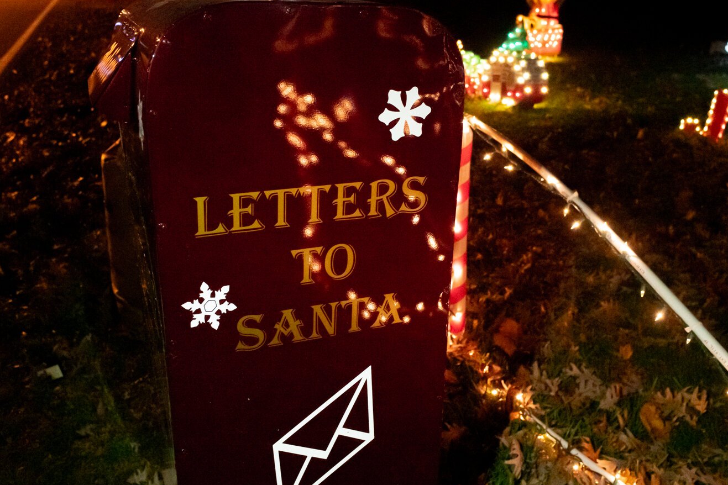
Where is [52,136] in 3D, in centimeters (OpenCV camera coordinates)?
(-370, -126, 801)

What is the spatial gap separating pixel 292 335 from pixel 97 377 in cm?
205

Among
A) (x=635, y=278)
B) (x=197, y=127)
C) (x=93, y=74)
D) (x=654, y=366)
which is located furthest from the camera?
(x=635, y=278)

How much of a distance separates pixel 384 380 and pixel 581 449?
133cm

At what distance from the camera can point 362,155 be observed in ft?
6.37

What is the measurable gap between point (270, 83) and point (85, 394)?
2436 mm

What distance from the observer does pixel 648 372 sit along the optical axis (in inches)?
144

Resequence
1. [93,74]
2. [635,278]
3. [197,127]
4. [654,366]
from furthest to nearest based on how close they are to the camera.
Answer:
[635,278], [654,366], [93,74], [197,127]

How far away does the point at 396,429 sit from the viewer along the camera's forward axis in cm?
236

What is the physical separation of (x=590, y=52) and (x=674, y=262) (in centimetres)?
1078

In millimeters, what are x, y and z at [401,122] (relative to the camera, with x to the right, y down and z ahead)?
(107, -344, 1945)

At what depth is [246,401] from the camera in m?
2.09

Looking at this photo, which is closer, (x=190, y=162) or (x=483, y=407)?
(x=190, y=162)

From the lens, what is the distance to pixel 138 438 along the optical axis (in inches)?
127

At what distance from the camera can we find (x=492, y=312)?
4318 mm

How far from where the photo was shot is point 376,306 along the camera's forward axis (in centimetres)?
214

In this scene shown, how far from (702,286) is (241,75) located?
12.9 feet

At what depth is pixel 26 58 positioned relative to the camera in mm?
13020

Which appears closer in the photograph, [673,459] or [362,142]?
[362,142]

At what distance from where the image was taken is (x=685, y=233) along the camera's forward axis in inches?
214

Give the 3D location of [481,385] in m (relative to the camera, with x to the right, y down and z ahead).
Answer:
(0.61, 0.75, 3.54)

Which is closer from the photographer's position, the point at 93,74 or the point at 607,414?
the point at 93,74

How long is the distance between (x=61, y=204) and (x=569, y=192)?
4480 millimetres
